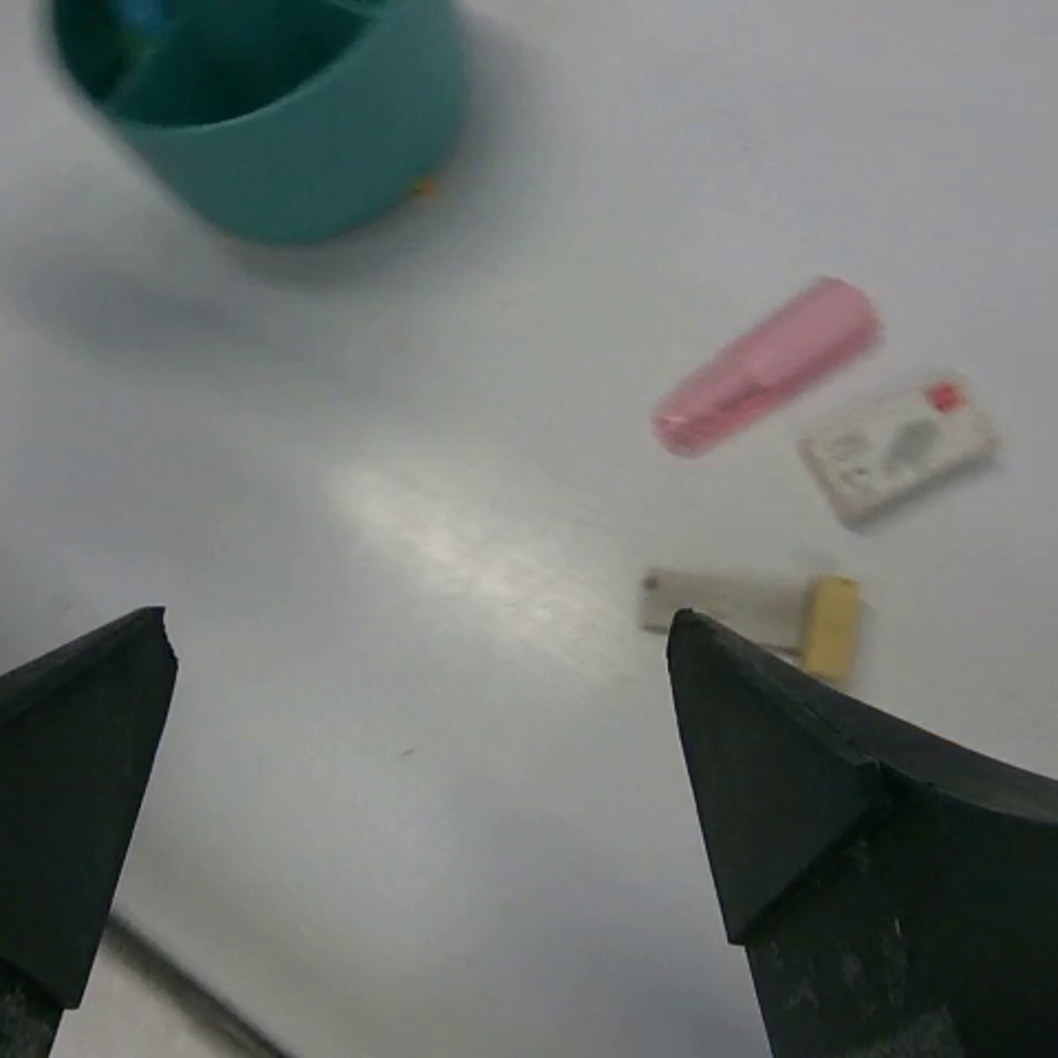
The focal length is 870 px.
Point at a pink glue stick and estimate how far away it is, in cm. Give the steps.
Pixel: (812, 336)
Opposite edges: (660, 436), (867, 298)
Size in the image = √((867 - 660)² + (436 - 298)²) = 249 px
True size ≈ 8.7 cm
Distance = focal length × true size / size in the image = 870 × 8.7 / 249 = 30.4 cm
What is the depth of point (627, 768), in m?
0.296
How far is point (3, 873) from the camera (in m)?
0.094
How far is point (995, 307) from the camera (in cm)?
30.4
